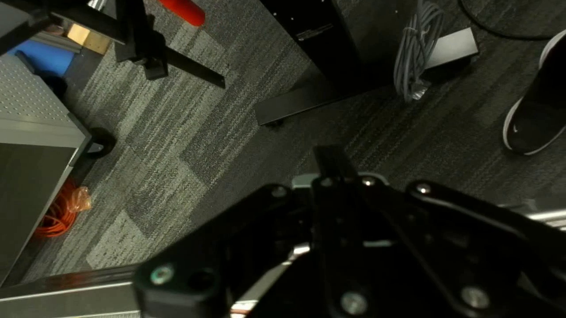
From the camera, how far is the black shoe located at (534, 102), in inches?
32.6 inches
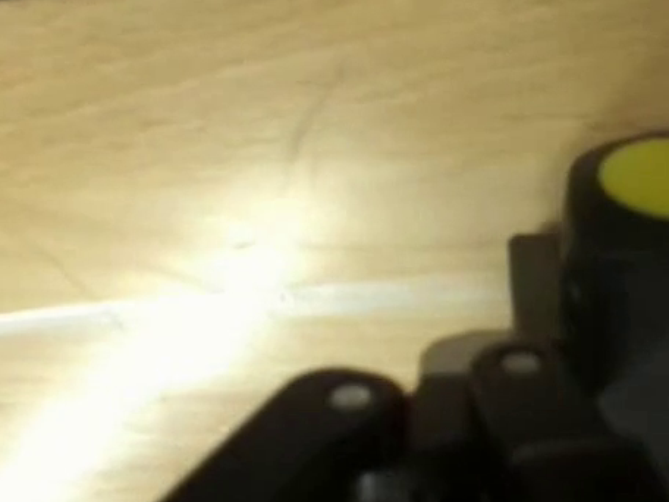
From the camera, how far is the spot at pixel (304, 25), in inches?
6.9 inches
